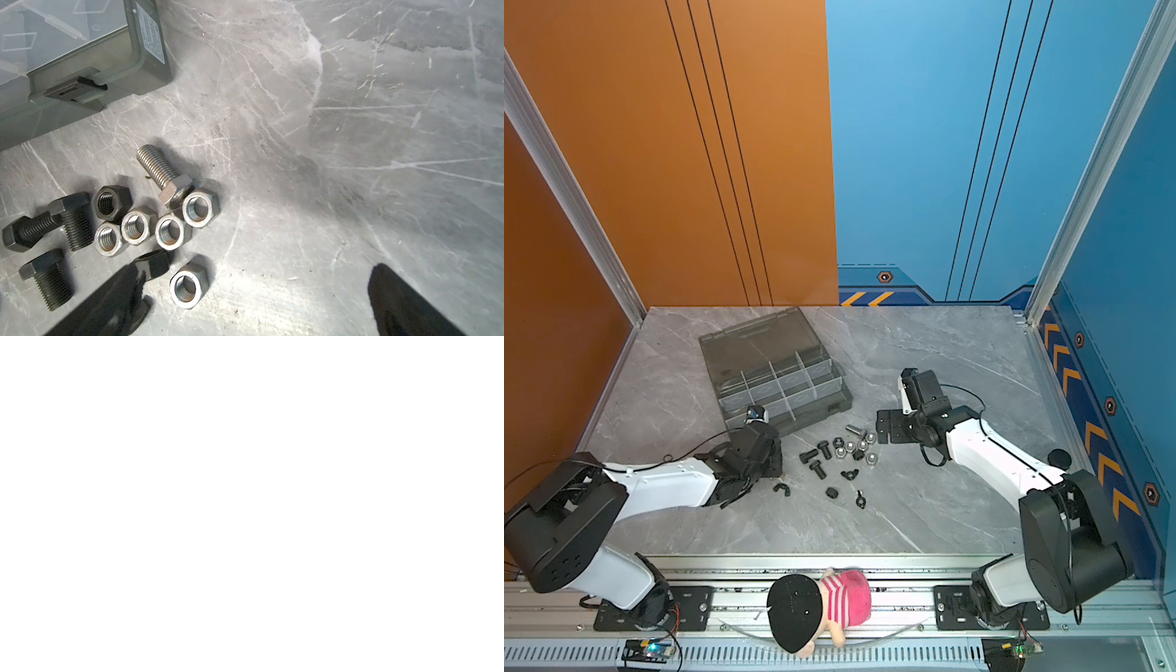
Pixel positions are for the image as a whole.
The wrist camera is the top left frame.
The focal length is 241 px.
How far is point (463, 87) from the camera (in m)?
0.15
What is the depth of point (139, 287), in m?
0.10
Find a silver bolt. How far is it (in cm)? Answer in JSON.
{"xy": [164, 173], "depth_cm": 17.3}
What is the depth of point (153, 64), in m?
0.17
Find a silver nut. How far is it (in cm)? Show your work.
Location: (189, 284)
Opposite edges: (175, 274), (202, 296)
Size in the image = sqrt((202 - 175)^2 + (296 - 274)^2) = 35 px
True size ≈ 2.3 cm
Distance from the camera = focal length * true size / size in the image = 241 * 2.3 / 35 = 15.8 cm
